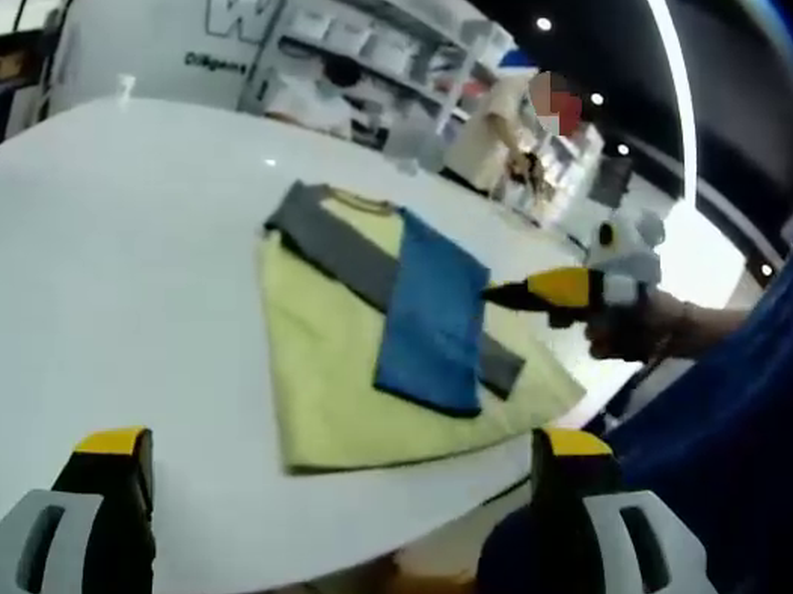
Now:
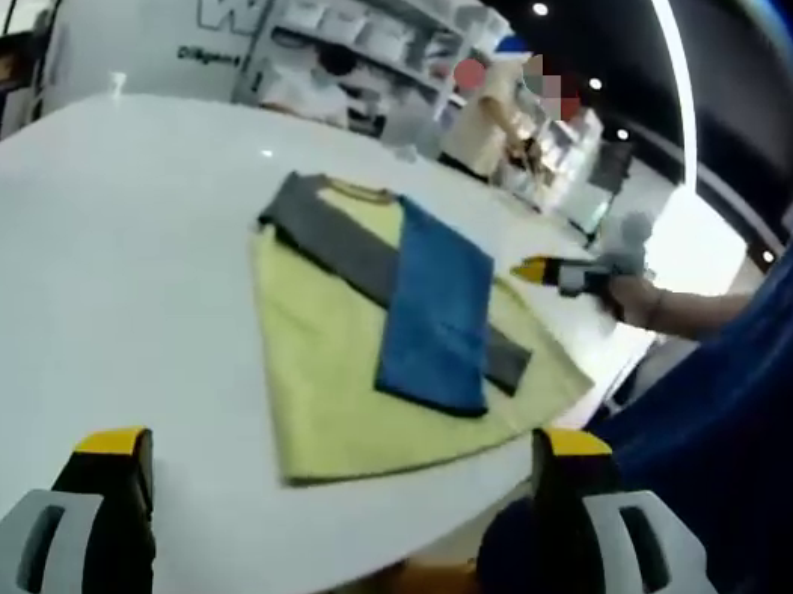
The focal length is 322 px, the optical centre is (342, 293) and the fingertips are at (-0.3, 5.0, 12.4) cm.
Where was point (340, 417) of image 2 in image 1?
[340, 413]
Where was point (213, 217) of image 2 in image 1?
[217, 224]
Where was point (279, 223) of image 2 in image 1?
[285, 230]
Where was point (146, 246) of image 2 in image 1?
[155, 247]
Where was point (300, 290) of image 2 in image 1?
[304, 294]
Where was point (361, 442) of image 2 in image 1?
[359, 437]
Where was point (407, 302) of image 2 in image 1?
[406, 309]
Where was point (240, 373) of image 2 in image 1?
[243, 373]
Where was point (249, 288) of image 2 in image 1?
[255, 292]
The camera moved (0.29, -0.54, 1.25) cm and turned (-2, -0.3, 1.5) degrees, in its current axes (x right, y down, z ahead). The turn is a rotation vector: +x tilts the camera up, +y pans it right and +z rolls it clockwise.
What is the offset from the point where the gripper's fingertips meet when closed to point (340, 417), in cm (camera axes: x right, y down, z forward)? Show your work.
Match in image 1: (340, 413)
Lens distortion: small
With the camera's turn undone = (340, 413) rotated by (2, 0.3, -1.5) degrees = (345, 400)
Disparity in y = 400 − 417 = -17 px
Pixels from centre = 400 − 293 = 107 px
Depth = (focal length × move down − pixels from centre × move ahead) ÷ disparity = (322 × (-0.54) − 107 × 1.25) ÷ (-17) = (-173.88 − 133.75) ÷ (-17) = -307.63 ÷ (-17) = 18.1 cm
Right of the camera ≈ -0.1 cm
Down from the camera ≈ 7.3 cm
Offset = (right, down, depth) − fingertips = (-0.1, 7.3, 18.1) − (-0.3, 5.0, 12.4) = (0.2, 2.3, 5.7) cm
If I closed now, would that point be between the fingertips? no
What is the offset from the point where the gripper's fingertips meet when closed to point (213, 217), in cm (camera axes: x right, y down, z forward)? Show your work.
Match in image 1: (217, 224)
Lens distortion: small
With the camera's turn undone = (217, 224) rotated by (2, 0.3, -1.5) degrees = (216, 216)
Disparity in x = 216 − 213 = 3 px, too small to triangulate
Depth by eye ≈ 29.6 cm
Right of the camera ≈ -12.8 cm
Down from the camera ≈ -7.5 cm
Offset = (right, down, depth) − fingertips = (-12.8, -7.5, 29.6) − (-0.3, 5.0, 12.4) = (-12.5, -12.5, 17.2) cm
If I closed now, would that point be between the fingertips? no
